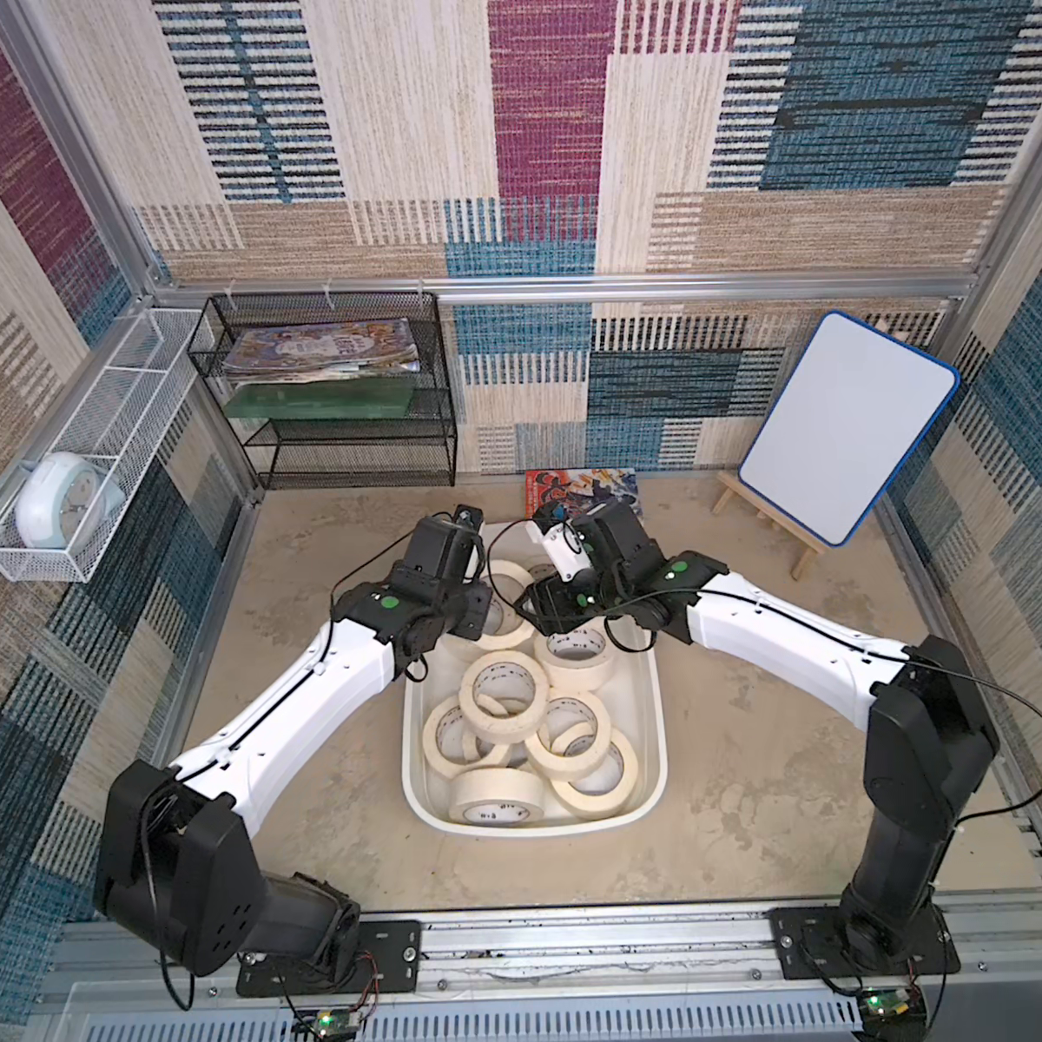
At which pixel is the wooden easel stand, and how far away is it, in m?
(752, 501), 1.092 m
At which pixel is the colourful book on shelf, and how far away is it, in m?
(368, 346), 0.872 m
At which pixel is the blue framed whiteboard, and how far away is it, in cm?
(854, 399), 87.7 cm
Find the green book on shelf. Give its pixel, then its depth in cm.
(363, 397), 102.9 cm
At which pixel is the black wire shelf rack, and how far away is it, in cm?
(357, 383), 83.1 cm
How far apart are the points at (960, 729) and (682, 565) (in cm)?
26.2
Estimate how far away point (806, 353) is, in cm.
99.5
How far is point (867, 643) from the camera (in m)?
0.52
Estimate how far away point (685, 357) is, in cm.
109.5
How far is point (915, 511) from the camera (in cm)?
118.3
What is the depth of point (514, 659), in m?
0.87
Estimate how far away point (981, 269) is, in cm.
94.9
